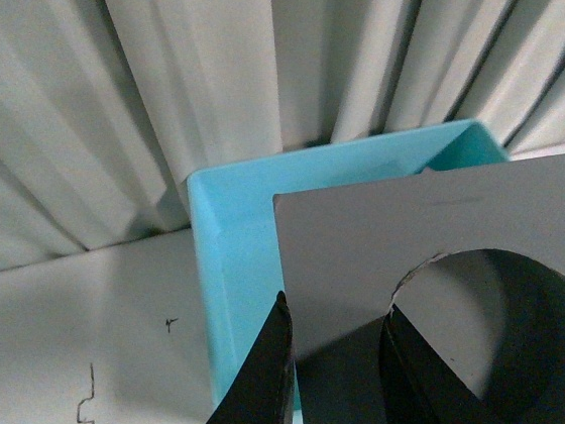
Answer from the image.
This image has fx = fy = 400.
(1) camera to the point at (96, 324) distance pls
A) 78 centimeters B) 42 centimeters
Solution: B) 42 centimeters
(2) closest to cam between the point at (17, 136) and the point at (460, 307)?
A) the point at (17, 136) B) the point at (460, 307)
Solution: B) the point at (460, 307)
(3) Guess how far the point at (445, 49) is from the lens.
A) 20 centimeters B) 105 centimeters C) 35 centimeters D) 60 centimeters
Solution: C) 35 centimeters
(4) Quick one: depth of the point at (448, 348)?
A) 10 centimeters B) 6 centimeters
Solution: A) 10 centimeters
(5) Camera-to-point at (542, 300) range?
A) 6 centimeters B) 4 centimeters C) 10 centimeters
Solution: C) 10 centimeters
